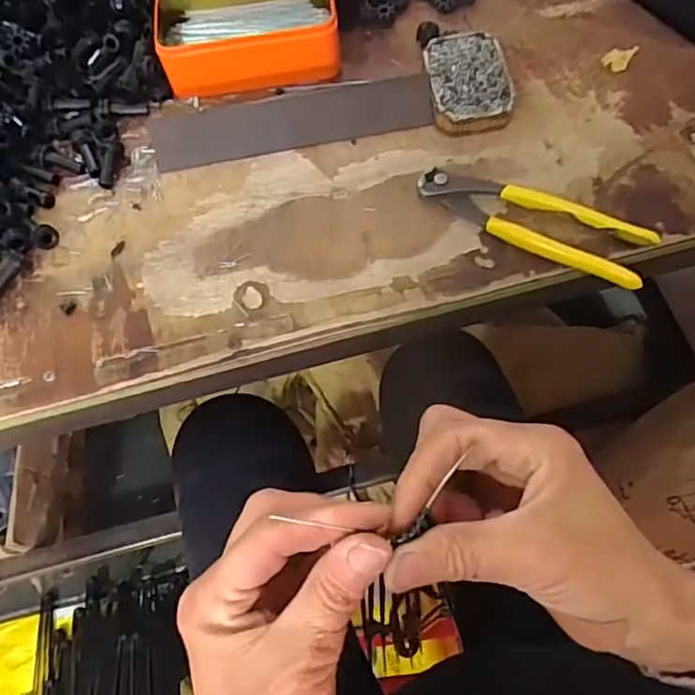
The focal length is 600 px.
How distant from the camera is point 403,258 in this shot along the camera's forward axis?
1.401 feet

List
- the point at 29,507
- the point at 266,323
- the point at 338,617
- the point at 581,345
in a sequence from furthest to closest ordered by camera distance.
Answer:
1. the point at 581,345
2. the point at 29,507
3. the point at 266,323
4. the point at 338,617

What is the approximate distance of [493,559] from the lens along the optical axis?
0.712ft

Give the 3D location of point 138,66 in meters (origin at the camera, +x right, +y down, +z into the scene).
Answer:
(-0.169, -0.227, 0.482)

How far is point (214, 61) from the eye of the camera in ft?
1.594

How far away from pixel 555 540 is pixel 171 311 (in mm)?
298

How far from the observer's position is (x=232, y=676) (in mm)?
218

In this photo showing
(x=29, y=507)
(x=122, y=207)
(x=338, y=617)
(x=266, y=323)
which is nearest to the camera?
(x=338, y=617)

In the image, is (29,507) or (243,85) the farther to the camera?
(29,507)

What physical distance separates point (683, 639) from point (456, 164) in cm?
34.0

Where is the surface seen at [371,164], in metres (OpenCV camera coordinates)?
(0.018, -0.140, 0.457)

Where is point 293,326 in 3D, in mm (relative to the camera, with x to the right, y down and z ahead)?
(-37, -14, 410)

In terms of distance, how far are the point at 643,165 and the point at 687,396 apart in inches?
16.60

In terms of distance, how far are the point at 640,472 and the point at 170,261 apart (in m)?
0.644

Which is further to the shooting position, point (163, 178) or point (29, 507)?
point (29, 507)

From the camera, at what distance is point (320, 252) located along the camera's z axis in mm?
435

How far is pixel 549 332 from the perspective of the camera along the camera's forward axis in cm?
105.5

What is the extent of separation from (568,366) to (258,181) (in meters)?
0.756

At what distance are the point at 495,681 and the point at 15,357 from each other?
1.353ft

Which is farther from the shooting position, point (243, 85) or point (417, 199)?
point (243, 85)

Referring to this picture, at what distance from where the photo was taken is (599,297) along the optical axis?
1153mm

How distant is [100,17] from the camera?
0.501 metres

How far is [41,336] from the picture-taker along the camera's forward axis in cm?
41.7
